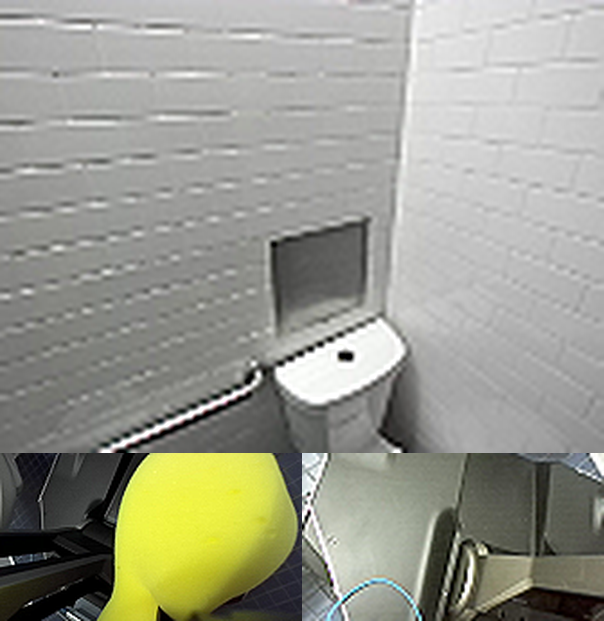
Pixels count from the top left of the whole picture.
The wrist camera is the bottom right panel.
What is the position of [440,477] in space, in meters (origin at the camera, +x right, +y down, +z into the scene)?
(-0.024, -0.108, 0.469)

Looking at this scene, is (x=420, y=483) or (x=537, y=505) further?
(x=537, y=505)

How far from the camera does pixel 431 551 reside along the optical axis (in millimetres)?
420

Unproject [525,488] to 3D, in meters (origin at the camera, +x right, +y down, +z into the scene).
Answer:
(0.161, -0.107, 0.580)

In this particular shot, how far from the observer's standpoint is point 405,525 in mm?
423

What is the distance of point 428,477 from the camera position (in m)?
0.462

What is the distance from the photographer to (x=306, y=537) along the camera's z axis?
380 mm

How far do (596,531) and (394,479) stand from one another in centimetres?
43.0

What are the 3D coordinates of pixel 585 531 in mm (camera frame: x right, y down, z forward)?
(277, -11, 544)

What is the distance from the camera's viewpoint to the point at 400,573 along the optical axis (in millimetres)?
393

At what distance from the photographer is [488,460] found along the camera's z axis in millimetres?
566

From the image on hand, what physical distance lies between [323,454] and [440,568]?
48.4 centimetres

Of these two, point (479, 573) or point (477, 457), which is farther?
point (477, 457)

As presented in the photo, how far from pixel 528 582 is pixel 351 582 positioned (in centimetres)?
24.5

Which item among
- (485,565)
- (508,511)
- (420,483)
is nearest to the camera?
(485,565)

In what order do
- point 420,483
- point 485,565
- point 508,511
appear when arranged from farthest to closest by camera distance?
point 508,511
point 420,483
point 485,565

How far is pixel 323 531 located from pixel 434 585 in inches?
7.41

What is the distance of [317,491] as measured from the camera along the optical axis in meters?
0.394

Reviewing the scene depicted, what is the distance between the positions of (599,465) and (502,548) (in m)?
0.701

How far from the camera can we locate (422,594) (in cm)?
39.6

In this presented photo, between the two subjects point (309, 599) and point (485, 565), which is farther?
point (309, 599)

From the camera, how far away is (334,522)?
38.8cm

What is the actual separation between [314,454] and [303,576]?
316mm
